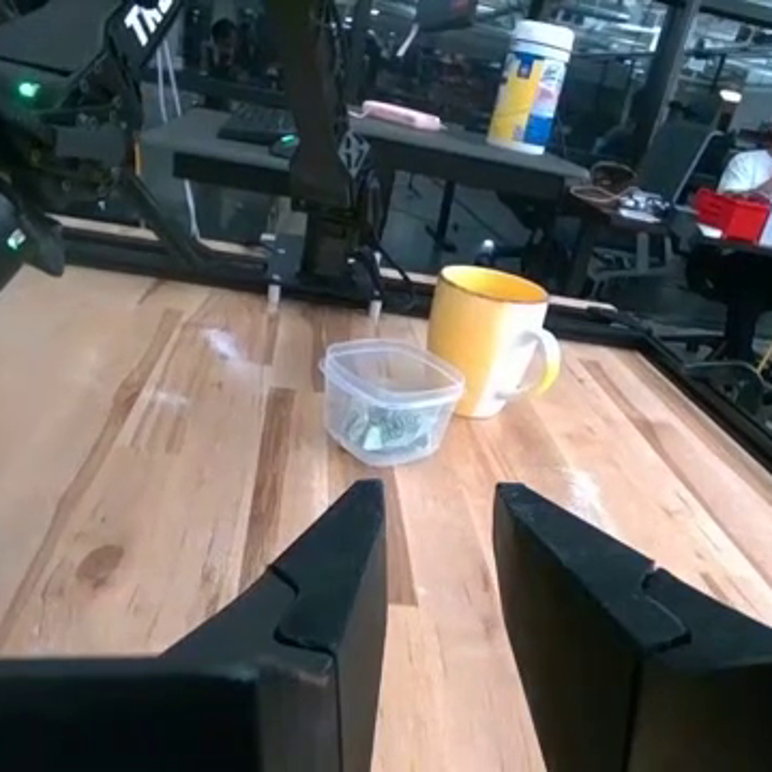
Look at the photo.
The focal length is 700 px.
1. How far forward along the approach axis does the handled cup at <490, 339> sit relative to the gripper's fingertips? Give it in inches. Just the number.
15.5
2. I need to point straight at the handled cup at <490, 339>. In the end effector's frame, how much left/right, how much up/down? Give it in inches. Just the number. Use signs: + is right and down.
[2.7, 3.6]
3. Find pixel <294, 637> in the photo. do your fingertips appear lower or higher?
higher
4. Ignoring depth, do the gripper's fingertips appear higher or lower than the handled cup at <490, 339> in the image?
lower
